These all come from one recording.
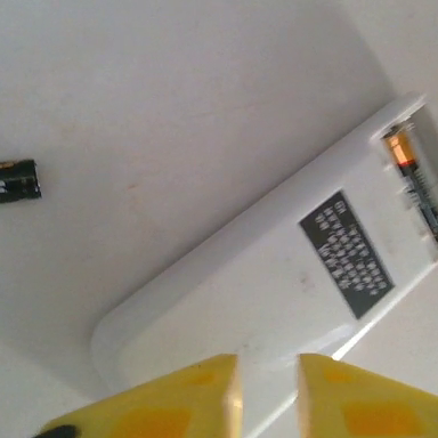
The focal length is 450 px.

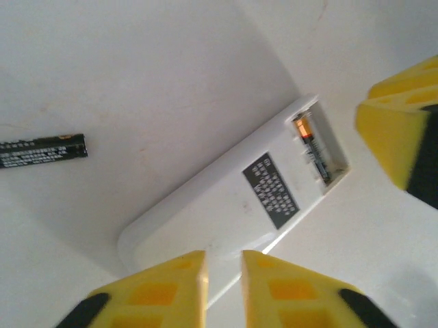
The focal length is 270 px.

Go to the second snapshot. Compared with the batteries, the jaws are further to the left in the image.
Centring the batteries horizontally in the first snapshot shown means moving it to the left.
